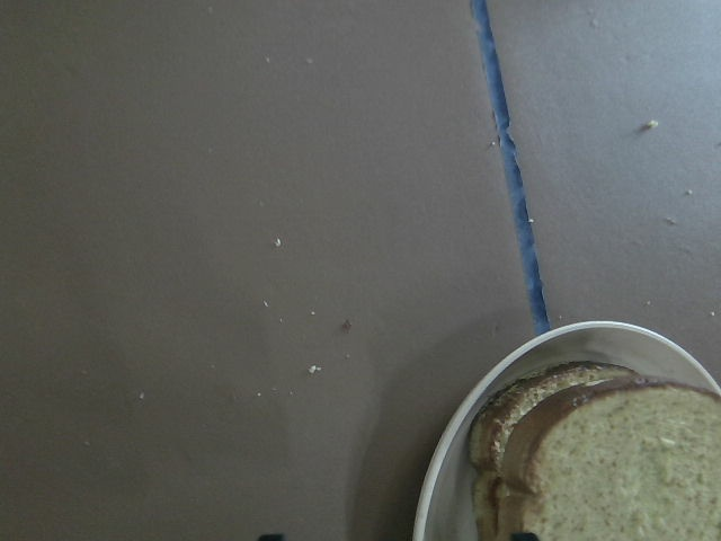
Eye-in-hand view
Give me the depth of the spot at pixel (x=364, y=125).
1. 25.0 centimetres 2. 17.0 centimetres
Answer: 1.
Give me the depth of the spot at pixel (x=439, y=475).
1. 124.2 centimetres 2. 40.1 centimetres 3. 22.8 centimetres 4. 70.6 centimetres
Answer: 3.
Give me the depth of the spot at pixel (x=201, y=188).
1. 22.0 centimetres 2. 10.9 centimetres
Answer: 1.
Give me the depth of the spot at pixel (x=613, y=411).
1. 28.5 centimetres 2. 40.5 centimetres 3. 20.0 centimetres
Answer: 3.
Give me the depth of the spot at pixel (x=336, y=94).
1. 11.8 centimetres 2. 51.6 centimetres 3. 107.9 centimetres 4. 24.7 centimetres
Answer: 4.
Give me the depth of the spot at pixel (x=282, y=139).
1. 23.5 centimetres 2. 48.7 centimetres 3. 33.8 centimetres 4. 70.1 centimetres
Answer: 1.
